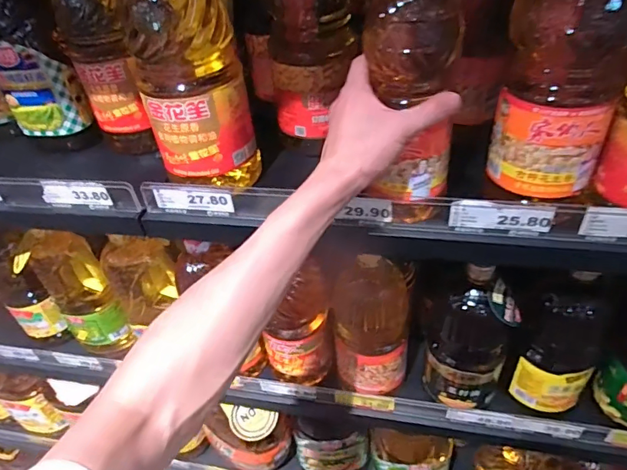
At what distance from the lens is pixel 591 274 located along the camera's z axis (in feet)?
1.812

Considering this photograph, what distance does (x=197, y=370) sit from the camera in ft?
1.110

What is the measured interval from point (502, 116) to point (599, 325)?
1.005 ft

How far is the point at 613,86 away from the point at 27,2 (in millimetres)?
632

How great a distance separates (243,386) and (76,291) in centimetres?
31.6

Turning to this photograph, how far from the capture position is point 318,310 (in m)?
0.670

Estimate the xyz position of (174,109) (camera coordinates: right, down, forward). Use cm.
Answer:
(-13.6, -12.4, 45.6)

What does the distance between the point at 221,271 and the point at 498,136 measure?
285 millimetres

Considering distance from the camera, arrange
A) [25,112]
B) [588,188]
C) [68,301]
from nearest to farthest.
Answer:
[588,188] < [25,112] < [68,301]

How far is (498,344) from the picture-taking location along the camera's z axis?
0.594m

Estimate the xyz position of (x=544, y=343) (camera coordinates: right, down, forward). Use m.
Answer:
(0.303, 0.141, 0.608)

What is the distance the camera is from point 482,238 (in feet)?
1.527

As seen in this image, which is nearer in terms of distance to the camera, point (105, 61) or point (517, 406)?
point (105, 61)

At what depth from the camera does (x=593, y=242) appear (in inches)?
17.20

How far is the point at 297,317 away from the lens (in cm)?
67.2

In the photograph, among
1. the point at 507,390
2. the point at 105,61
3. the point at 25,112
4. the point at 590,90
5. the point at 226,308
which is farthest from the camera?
the point at 507,390

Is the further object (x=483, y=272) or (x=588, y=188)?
(x=483, y=272)

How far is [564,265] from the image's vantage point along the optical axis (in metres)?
0.547

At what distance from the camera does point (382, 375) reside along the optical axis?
0.671 m

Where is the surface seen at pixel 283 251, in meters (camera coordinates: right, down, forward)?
(-0.025, 0.013, 0.377)

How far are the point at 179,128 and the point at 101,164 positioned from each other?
0.851 ft

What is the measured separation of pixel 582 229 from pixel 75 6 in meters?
0.579

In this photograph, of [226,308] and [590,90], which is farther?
[590,90]
